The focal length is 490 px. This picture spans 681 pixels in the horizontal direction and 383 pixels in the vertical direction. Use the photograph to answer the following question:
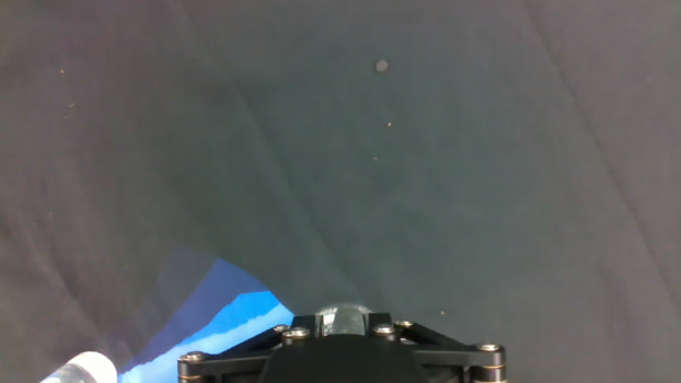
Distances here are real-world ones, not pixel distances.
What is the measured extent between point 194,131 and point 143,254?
0.112 m

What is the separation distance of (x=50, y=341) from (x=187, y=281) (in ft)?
0.452

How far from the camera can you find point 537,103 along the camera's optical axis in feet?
1.199

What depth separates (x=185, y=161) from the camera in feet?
1.301

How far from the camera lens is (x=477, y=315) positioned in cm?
39.5

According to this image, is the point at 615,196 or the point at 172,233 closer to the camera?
the point at 615,196

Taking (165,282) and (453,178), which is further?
(165,282)

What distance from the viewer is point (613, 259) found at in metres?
0.378

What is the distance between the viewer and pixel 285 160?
39.0 cm

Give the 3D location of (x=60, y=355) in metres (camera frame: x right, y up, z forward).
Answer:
(-0.244, -0.143, 0.433)

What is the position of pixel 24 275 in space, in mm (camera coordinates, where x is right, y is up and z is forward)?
(-269, -71, 424)

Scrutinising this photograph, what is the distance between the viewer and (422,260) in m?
0.392

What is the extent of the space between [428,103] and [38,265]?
1.148 ft

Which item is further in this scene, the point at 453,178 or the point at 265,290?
the point at 265,290

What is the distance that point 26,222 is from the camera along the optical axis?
416mm

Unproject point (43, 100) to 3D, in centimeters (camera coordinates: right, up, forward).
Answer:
(-23.7, 7.3, 39.8)

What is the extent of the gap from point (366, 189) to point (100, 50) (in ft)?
0.765

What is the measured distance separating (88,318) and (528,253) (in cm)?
36.9

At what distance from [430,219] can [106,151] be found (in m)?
0.265

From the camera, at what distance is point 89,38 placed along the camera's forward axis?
38.8 centimetres

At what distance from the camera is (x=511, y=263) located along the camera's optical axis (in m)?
0.386
